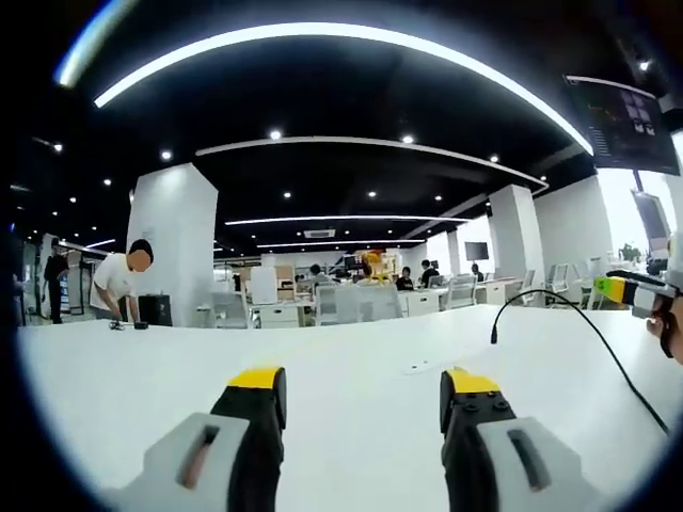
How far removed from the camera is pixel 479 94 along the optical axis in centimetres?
176.3

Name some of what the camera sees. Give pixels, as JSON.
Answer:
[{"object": "counter", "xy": [128, 372]}, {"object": "white shirt", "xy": [120, 280]}]

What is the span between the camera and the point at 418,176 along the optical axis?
150.17 inches

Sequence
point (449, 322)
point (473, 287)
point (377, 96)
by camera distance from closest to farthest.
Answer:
point (449, 322) → point (377, 96) → point (473, 287)

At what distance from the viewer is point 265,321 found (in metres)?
2.088

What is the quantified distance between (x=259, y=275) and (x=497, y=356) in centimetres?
221.6

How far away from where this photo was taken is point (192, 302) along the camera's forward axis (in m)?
2.137

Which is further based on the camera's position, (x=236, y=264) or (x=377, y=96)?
(x=236, y=264)

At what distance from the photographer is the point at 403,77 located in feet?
5.585

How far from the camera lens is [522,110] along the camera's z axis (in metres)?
1.787

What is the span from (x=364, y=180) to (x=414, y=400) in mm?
4039

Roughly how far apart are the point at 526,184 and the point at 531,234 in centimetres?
126.9

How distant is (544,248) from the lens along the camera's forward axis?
3.849 meters

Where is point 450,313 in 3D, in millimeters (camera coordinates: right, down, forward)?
(452, 244, 1019)

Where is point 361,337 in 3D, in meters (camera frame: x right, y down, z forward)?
(0.010, 0.251, 0.732)

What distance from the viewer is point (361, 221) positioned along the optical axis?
5.076 meters

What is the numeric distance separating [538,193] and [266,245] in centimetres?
669.0

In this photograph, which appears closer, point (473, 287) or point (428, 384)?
point (428, 384)
